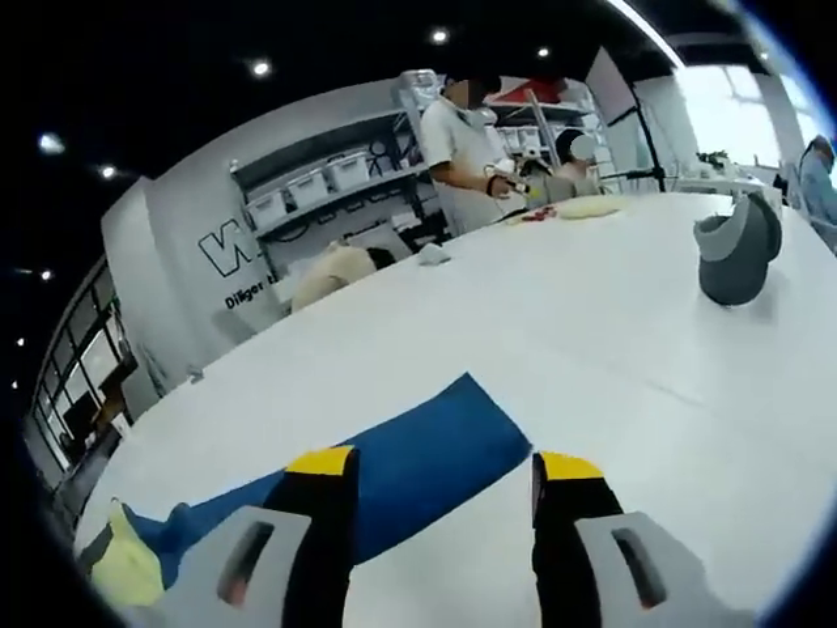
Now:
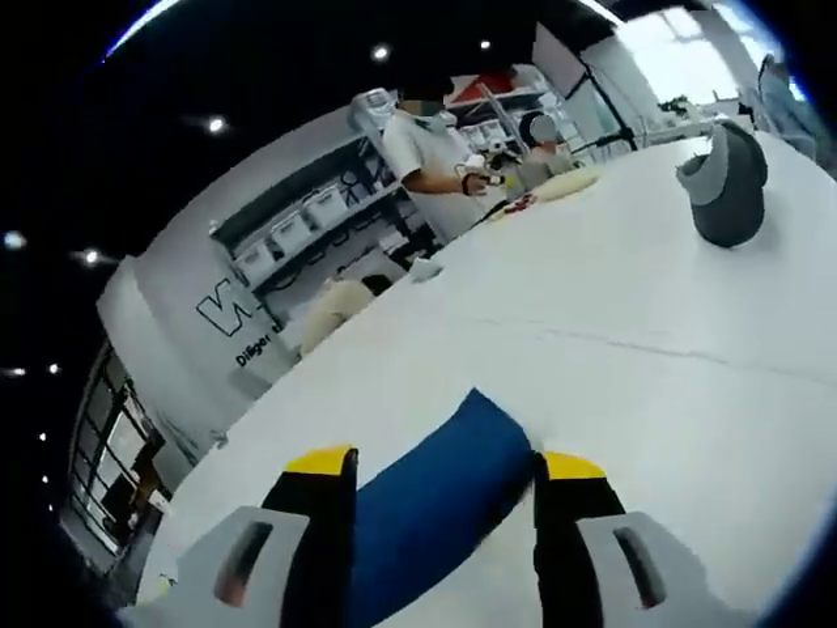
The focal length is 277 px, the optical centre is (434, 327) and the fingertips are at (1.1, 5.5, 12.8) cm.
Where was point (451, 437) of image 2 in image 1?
[438, 412]
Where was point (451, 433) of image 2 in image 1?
[439, 408]
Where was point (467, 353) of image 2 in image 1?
[462, 341]
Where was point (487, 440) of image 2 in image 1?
[475, 420]
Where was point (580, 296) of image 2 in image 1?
[579, 314]
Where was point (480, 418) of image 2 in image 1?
[470, 400]
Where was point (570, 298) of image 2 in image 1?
[570, 314]
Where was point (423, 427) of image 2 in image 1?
[409, 400]
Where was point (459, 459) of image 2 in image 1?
[446, 433]
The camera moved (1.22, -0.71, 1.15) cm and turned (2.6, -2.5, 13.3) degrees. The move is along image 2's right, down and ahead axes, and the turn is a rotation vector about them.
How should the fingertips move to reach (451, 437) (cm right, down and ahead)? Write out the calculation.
In image 1: (438, 412)
Lens distortion: small
Corrected for the turn = (438, 412) rotated by (-2.6, 2.5, -13.3) degrees = (471, 421)
Parallax in x = 471 - 451 = 20 px
Pixels from centre = 471 - 434 = 37 px
Depth = (focal length * move right - pixels from centre * move ahead) / parallax = (277 * 1.22 - 37 * 1.15) / 20 = (337.94 - 42.55) / 20 = 295.39 / 20 = 14.8 cm
Right of the camera ≈ 0.9 cm
Down from the camera ≈ 6.2 cm
From the fingertips = (right, down, depth) - fingertips = (0.9, 6.2, 14.8) - (1.1, 5.5, 12.8) = (-0.2, 0.7, 2.0) cm
Between the fingers? no
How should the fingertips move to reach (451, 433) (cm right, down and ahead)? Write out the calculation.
In image 1: (439, 408)
Lens distortion: small
Corrected for the turn = (439, 408) rotated by (-2.6, 2.5, -13.3) degrees = (471, 417)
Parallax in x = 471 - 451 = 20 px
Pixels from centre = 471 - 434 = 37 px
Depth = (focal length * move right - pixels from centre * move ahead) / parallax = (277 * 1.22 - 37 * 1.15) / 20 = (337.94 - 42.55) / 20 = 295.39 / 20 = 14.8 cm
Right of the camera ≈ 1.0 cm
Down from the camera ≈ 6.0 cm
From the fingertips = (right, down, depth) - fingertips = (1.0, 6.0, 14.8) - (1.1, 5.5, 12.8) = (-0.1, 0.5, 2.0) cm
Between the fingers? no
